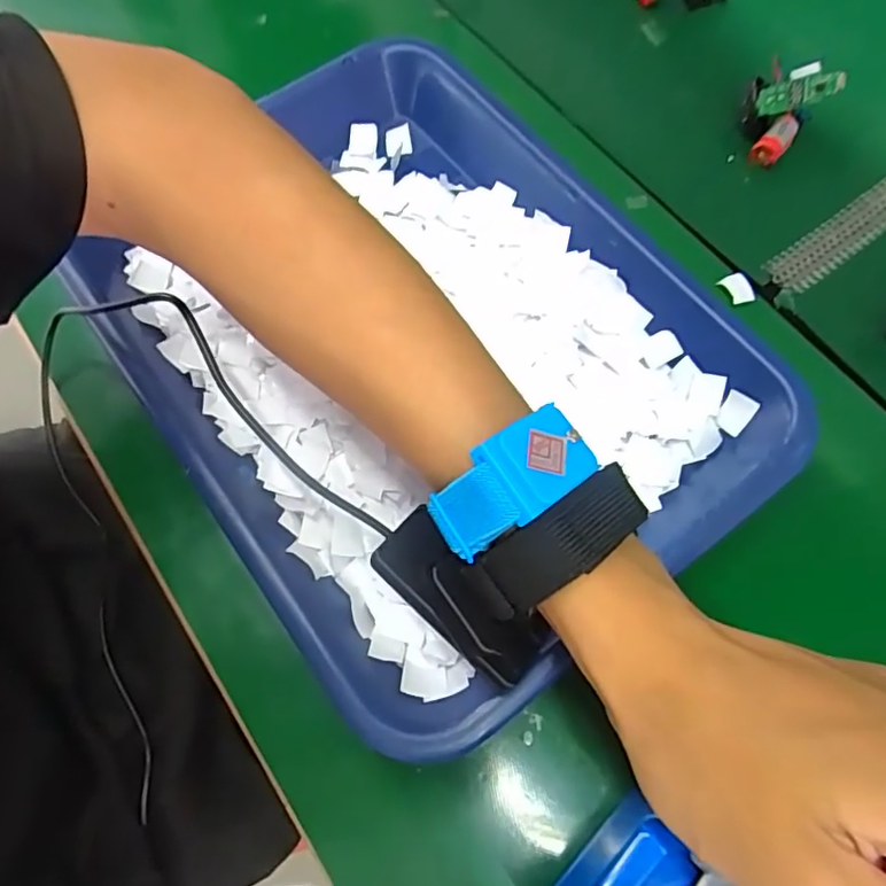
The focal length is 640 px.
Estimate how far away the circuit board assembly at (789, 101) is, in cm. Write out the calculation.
Endpoints: (841, 71), (755, 165)
Actual span ≈ 7.6 cm
Span in the image = √((841 − 755)² + (165 − 71)²) = 127 px
Depth = focal length × actual span ÷ span in the image = 640 × 7.6 ÷ 127 = 38.3 cm
